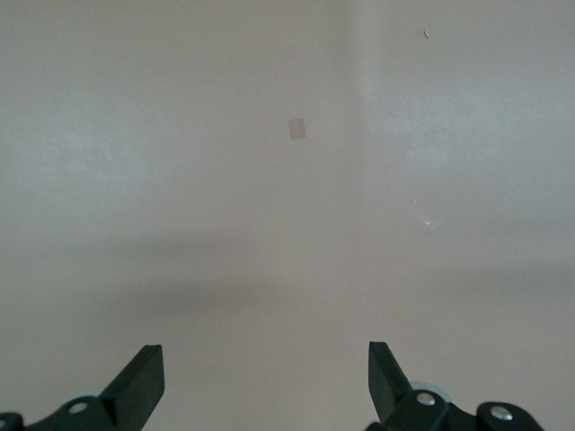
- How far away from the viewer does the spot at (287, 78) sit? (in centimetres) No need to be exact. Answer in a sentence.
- Seen from the camera, the spot at (287, 78) lies at a depth of 51 cm.
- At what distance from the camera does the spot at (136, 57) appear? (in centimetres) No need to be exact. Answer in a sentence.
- From the viewpoint of this photo, the spot at (136, 57) is 52 cm away.
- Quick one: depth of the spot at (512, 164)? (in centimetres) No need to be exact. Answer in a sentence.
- In this image, the depth of the spot at (512, 164) is roughly 51 cm.
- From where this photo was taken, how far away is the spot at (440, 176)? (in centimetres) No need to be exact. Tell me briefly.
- The depth at the spot at (440, 176) is 52 cm.
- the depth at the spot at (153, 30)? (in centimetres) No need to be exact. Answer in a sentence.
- Seen from the camera, the spot at (153, 30) lies at a depth of 51 cm.
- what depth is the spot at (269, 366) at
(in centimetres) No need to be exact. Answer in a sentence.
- The range from the camera to the spot at (269, 366) is 57 cm.
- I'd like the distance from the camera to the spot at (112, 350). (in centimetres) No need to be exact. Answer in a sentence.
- In camera coordinates, the spot at (112, 350) has a depth of 58 cm.
